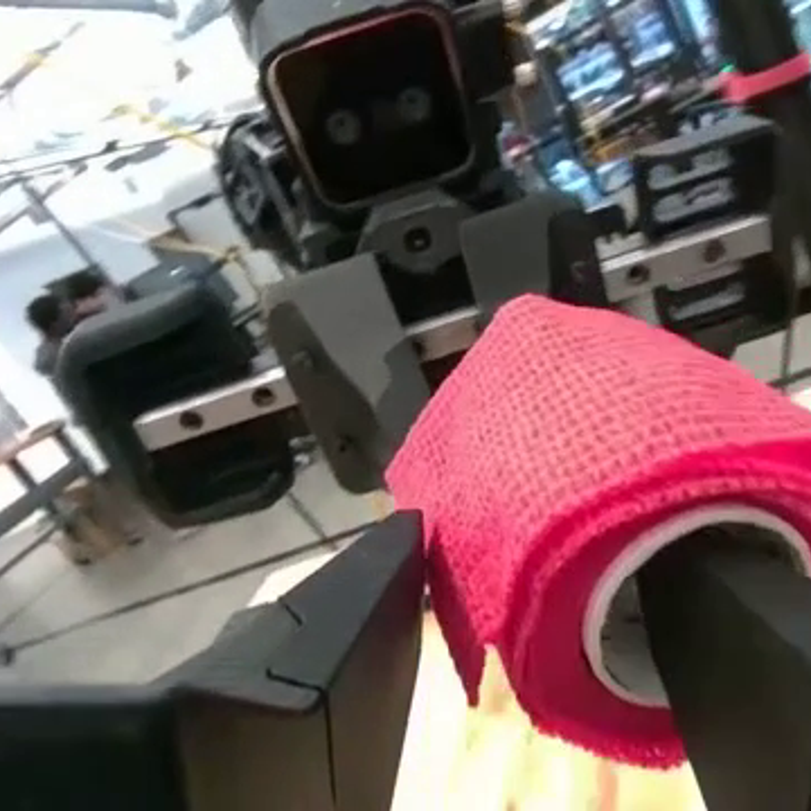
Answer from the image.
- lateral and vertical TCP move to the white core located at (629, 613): Right by 10 mm, down by 0 mm
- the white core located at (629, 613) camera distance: 93 mm
